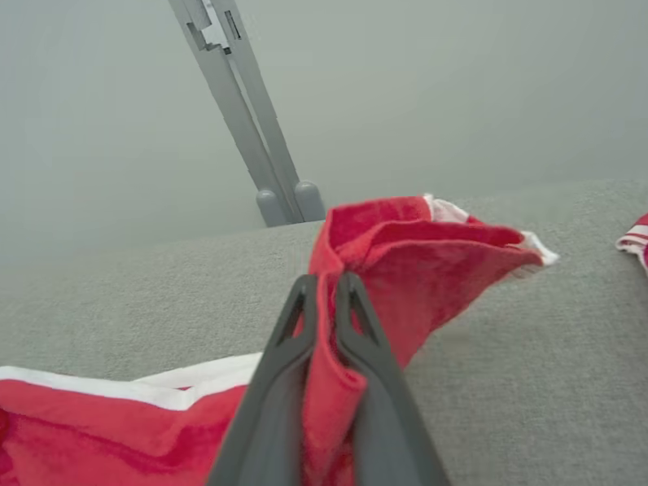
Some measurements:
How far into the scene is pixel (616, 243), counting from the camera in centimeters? It's roughly 24.6 cm from the lens.
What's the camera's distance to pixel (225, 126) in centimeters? Roughly 61.6 cm.
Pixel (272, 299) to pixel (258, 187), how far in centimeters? roughly 43.1 cm
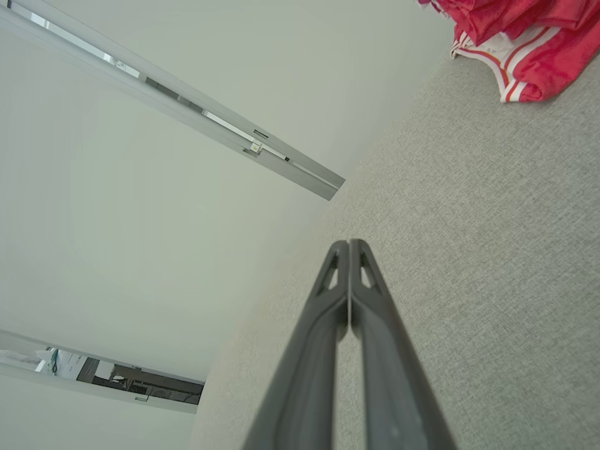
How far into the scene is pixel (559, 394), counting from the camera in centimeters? It's roughly 12.0 cm from the lens.
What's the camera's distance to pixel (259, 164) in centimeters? Roughly 79.1 cm.
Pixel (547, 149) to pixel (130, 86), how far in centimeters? roughly 76.6 cm
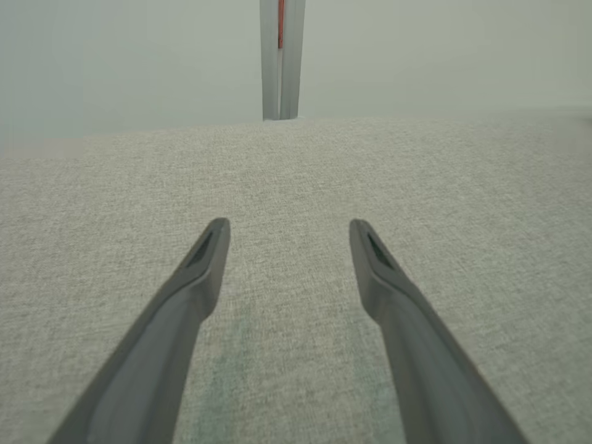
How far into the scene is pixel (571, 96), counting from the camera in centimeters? It's roughly 81.3 cm from the lens.
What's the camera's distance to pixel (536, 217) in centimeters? Roughly 18.9 cm.
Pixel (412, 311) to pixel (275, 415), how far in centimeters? roughly 6.4 cm
